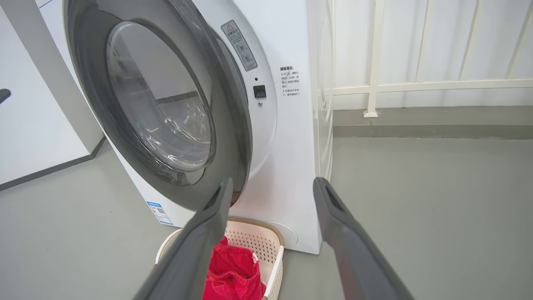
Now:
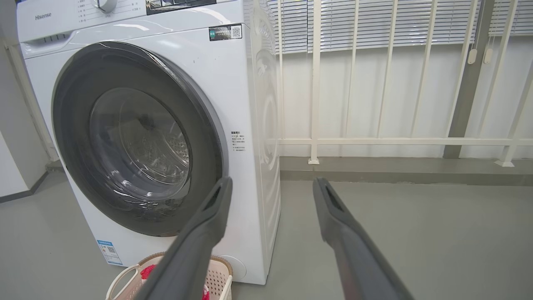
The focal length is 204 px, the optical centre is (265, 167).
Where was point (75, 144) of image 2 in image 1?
[104, 102]
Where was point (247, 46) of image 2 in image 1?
out of view
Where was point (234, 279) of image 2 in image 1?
[285, 247]
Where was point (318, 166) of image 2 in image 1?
[376, 119]
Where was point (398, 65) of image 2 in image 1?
out of view
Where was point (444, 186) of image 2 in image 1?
out of view
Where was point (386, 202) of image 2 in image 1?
[467, 163]
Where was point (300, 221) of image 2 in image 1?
[355, 185]
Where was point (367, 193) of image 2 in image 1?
[440, 151]
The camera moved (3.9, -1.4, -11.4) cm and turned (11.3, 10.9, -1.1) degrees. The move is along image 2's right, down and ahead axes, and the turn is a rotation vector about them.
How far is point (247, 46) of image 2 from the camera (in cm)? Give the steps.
Match in image 1: out of view, so can't triangulate
Depth ≈ 41.0 cm
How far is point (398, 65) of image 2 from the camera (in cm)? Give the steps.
Match in image 1: out of view, so can't triangulate
Depth ≈ 124.3 cm
